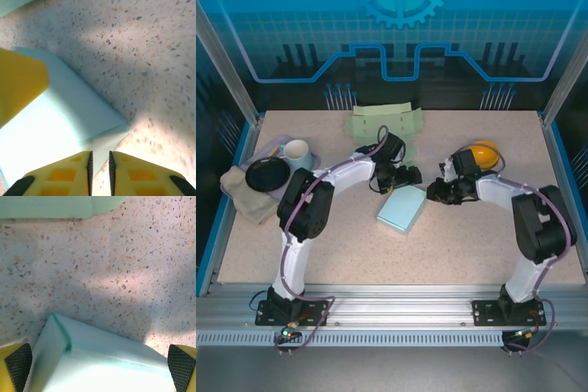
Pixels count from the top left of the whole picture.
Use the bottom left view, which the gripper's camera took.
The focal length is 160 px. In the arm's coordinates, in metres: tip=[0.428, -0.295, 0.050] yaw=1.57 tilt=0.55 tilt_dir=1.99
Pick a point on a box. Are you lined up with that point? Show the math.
Box: at (97, 359)
Spot straight below the gripper: (99, 352)
Offset right in the image: about -0.006 m
Offset up in the image: about 0.003 m
Image right, in the arm's axes = (cos(yaw), sin(yaw)) = (cos(1.57), sin(1.57)) = (0.001, 1.000)
Image up, in the arm's axes = (-sin(yaw), cos(yaw)) = (-1.000, 0.001)
Move = offset right * image right + offset up * image up = -0.006 * (0.001, 1.000) + 0.003 * (-1.000, 0.001) = (-0.003, -0.006) m
Target = tip + move = (0.428, -0.295) + (-0.003, -0.006) = (0.425, -0.301) m
Length of the move = sqrt((-0.003)^2 + (-0.006)^2) = 0.007 m
Lined up (within 0.02 m)? 0.007 < 0.02, so yes
